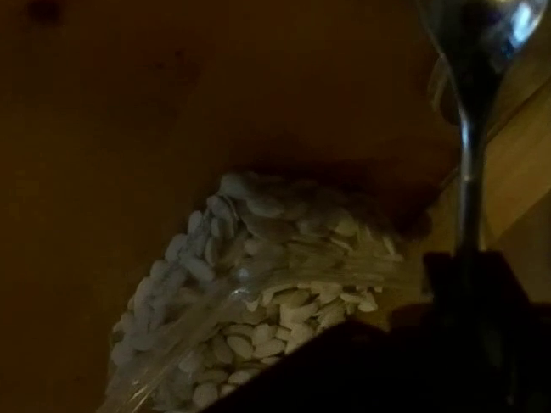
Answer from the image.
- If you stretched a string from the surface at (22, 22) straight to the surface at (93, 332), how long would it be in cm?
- About 19.7 cm, straight-line.
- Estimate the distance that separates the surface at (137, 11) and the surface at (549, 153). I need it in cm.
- My estimate is 17.7 cm.
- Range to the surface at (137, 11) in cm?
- I'd estimate 20.0 cm.
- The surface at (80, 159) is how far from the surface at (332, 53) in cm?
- 10.2 cm
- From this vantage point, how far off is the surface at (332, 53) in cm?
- Approximately 23.4 cm.
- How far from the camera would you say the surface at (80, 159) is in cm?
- Somewhere near 24.3 cm.
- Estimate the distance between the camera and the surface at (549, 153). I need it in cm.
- It's about 26.1 cm away.
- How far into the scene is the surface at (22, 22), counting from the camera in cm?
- About 19.3 cm from the camera.
